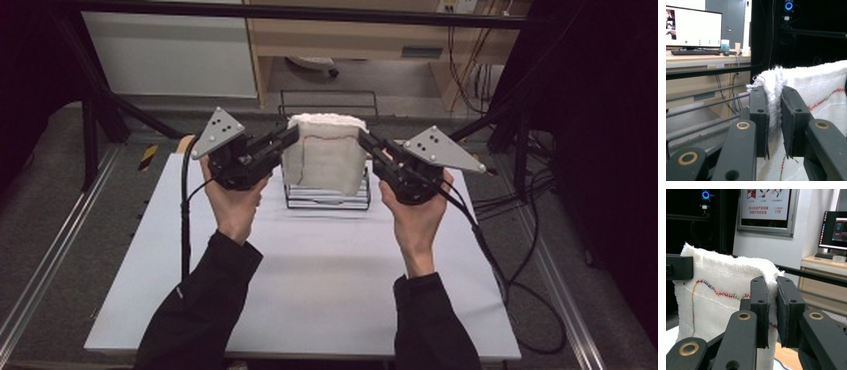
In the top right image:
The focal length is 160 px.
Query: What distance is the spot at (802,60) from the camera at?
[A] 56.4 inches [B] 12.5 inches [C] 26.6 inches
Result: [A] 56.4 inches
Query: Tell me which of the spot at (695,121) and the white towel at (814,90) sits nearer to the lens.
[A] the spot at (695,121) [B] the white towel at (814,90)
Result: [B] the white towel at (814,90)
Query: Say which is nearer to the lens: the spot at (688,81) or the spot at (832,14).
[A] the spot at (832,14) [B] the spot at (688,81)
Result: [A] the spot at (832,14)
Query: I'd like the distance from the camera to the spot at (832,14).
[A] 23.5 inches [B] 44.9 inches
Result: [B] 44.9 inches
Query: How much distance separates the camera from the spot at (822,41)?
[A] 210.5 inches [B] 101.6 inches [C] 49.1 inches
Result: [C] 49.1 inches
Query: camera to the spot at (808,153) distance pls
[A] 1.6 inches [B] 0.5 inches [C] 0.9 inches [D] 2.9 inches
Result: [D] 2.9 inches
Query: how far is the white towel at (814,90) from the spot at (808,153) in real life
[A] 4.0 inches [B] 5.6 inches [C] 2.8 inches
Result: [C] 2.8 inches
